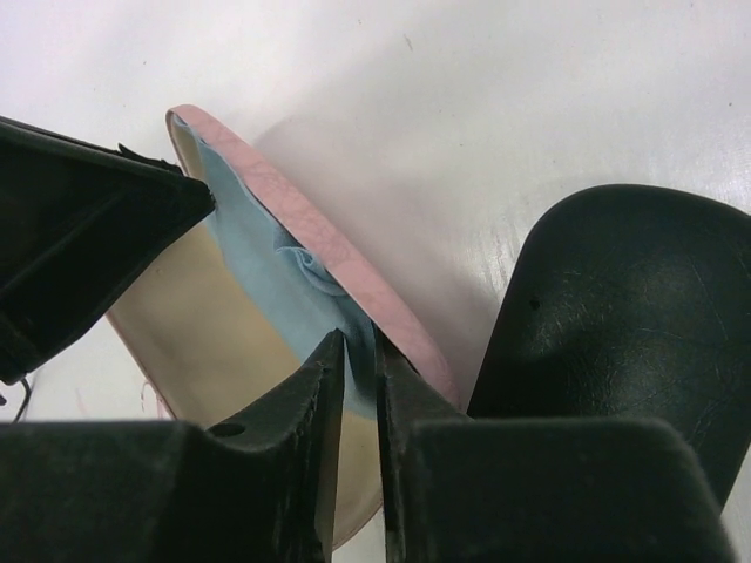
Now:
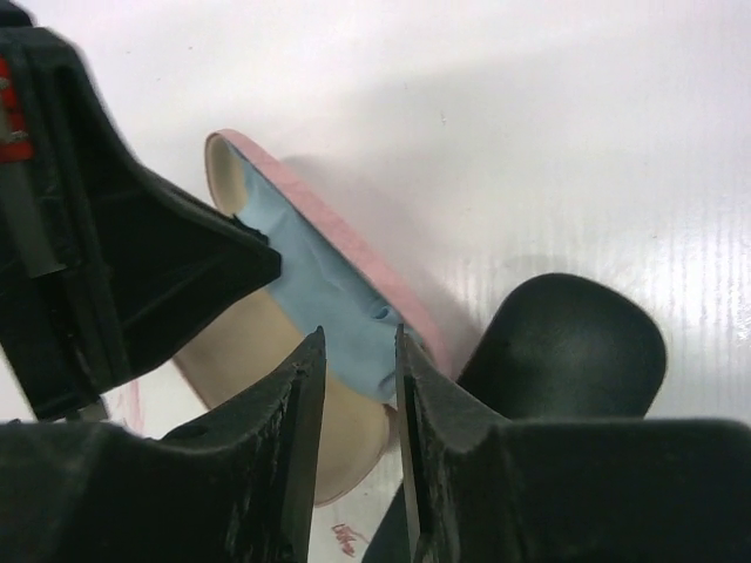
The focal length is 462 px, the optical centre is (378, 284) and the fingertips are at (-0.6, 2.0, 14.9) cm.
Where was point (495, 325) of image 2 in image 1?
[516, 282]
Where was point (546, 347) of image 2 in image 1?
[591, 297]
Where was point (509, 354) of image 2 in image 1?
[539, 318]
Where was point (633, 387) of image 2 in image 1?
[742, 332]
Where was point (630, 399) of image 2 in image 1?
[741, 350]
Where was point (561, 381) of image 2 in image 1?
[623, 342]
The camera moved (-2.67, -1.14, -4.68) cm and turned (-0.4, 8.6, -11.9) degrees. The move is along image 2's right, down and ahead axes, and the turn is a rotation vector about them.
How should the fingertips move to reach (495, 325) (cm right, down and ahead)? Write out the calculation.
Match in image 1: (516, 282)
Lens distortion: small
Without the rotation = (516, 282) rotated by (0.4, -8.6, 11.9) degrees = (442, 299)
Shift in x = 442 − 495 = -53 px
Pixels from centre = 442 − 378 = 64 px
Depth = (focal length × move right − pixels from centre × move ahead) / shift = (462 × (-2.67) − 64 × (-4.68)) / (-53) = (-1233.54 − (-299.52)) / (-53) = -934.02 / (-53) = 17.6 cm
Right of the camera = (x − centre x) × depth / focal length = (495 − 378) × 17.6 / 462 = 4.5 cm
Down from the camera = (y − centre y) × depth / focal length = (325 − 284) × 17.6 / 462 = 1.6 cm
Offset = (right, down, depth) − fingertips = (4.5, 1.6, 17.6) − (-0.6, 2.0, 14.9) = (5.1, -0.4, 2.7) cm
Would closing now pinch that exact spot? no
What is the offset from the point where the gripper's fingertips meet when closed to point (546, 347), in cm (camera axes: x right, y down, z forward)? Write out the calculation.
Match in image 1: (591, 297)
Lens distortion: small
Without the rotation = (591, 297) rotated by (0.4, -8.6, 11.9) degrees = (506, 328)
Shift in x = 506 − 546 = -40 px
Pixels from centre = 506 − 378 = 128 px
Depth = (focal length × move right − pixels from centre × move ahead) / shift = (462 × (-2.67) − 128 × (-4.68)) / (-40) = (-1233.54 − (-599.04)) / (-40) = -634.5 / (-40) = 15.9 cm
Right of the camera = (x − centre x) × depth / focal length = (546 − 378) × 15.9 / 462 = 5.8 cm
Down from the camera = (y − centre y) × depth / focal length = (347 − 284) × 15.9 / 462 = 2.2 cm
Offset = (right, down, depth) − fingertips = (5.8, 2.2, 15.9) − (-0.6, 2.0, 14.9) = (6.4, 0.2, 1.0) cm
Would closing now pinch that exact spot? no
